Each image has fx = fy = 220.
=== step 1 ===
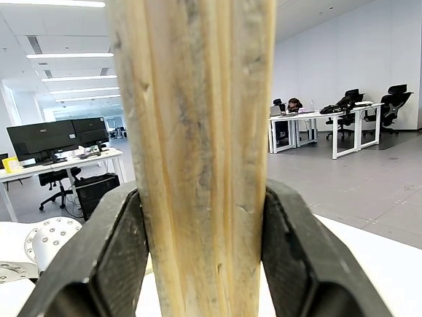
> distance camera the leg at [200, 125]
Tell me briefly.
Maybe 6.5 centimeters.
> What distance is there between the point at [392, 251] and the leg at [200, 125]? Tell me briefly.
Around 46.4 centimeters, point to point.
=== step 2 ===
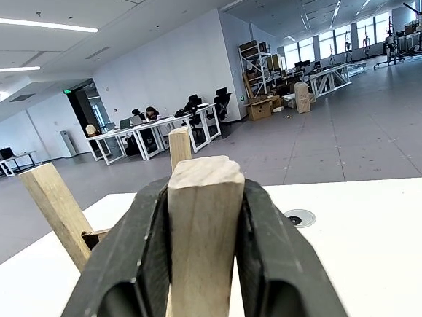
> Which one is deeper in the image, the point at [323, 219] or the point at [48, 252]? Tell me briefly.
The point at [48, 252], I'd say.
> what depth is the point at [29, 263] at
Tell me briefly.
Estimated at 51.8 centimeters.
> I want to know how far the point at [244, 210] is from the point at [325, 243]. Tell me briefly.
Close to 33.3 centimeters.
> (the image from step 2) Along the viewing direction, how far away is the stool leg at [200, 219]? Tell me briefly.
The stool leg at [200, 219] sits about 7.1 centimeters away.
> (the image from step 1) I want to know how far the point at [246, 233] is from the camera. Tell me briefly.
Around 7.6 centimeters.
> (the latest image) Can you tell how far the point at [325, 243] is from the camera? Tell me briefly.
That's 33.8 centimeters.
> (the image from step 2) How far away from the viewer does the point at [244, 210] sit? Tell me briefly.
Roughly 7.0 centimeters.
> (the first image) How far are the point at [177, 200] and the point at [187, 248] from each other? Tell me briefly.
roughly 2.0 centimeters
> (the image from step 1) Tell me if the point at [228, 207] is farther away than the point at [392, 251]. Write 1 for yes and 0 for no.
0
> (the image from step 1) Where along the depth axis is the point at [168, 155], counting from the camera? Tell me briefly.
The depth is 6.7 centimeters.
